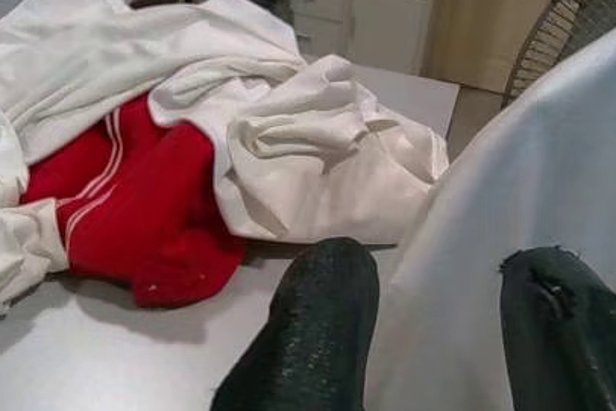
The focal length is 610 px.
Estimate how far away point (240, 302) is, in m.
0.324
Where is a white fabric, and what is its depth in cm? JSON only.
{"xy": [316, 163], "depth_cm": 35.2}
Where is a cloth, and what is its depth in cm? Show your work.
Position in the image: (141, 223)
Edge pixels: (70, 267), (212, 170)
Span in pixels = √((212 - 70)² + (267 - 170)²) = 172 px
Actual span ≈ 8.5 cm
Distance = focal length · actual span / span in pixels = 610 · 8.5 / 172 = 30.1 cm
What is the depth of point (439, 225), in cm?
11.8
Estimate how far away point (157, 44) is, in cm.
40.8
